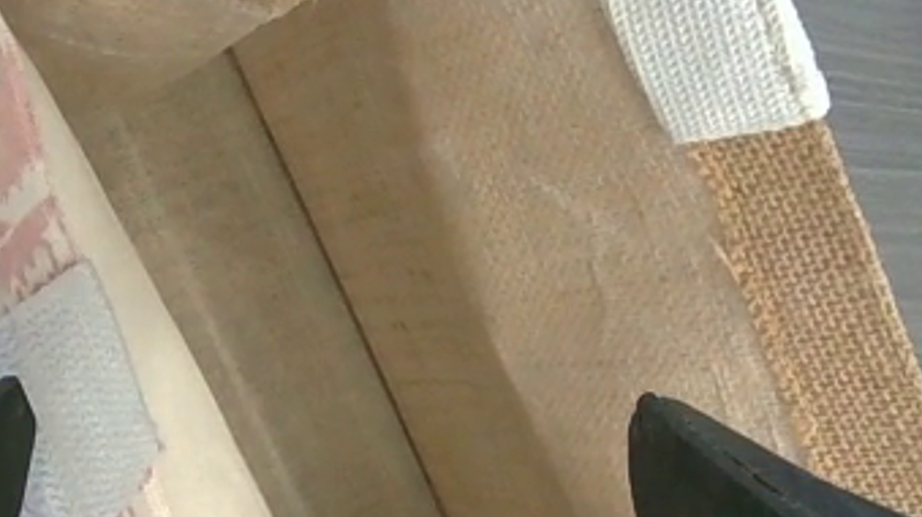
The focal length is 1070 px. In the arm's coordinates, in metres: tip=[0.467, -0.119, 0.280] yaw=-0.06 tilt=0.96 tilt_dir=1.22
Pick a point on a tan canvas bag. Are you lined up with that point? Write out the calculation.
Tan canvas bag: at (338, 186)
Spot straight below the gripper: (190, 375)
Offset right in the picture ≈ 0.089 m
Offset up in the picture ≈ 0.057 m
Picture right, in the arm's axes = (cos(yaw), sin(yaw)) = (cos(-0.06), sin(-0.06)) = (0.998, -0.060)
Picture up, in the arm's axes = (-sin(yaw), cos(yaw)) = (0.060, 0.998)
Move = offset right · picture right + offset up · picture up = 0.089 · (0.998, -0.060) + 0.057 · (0.060, 0.998) = (0.092, 0.052) m
Goal = tip + move = (0.467, -0.119) + (0.092, 0.052) = (0.559, -0.067) m
Distance to move = √(0.092² + 0.052²) = 0.106 m
Lined up (within 0.02 m)? 0.106 ≥ 0.02, so no
